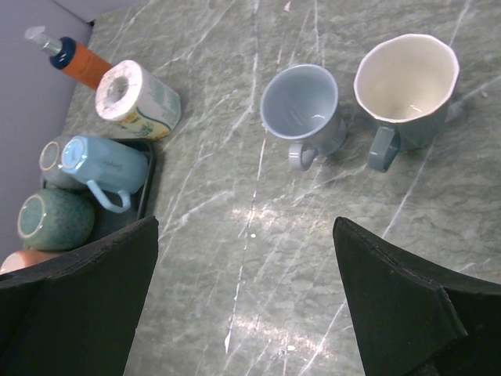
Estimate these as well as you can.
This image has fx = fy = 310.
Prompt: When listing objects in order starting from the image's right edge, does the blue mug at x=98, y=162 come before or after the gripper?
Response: After.

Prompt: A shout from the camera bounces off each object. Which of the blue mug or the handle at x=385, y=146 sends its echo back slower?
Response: The blue mug.

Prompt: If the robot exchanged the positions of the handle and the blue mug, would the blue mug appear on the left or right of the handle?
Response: Right.

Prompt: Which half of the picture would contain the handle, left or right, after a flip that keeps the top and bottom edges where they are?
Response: Left.

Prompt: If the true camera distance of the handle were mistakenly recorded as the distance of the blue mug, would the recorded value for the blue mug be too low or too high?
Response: Too low.

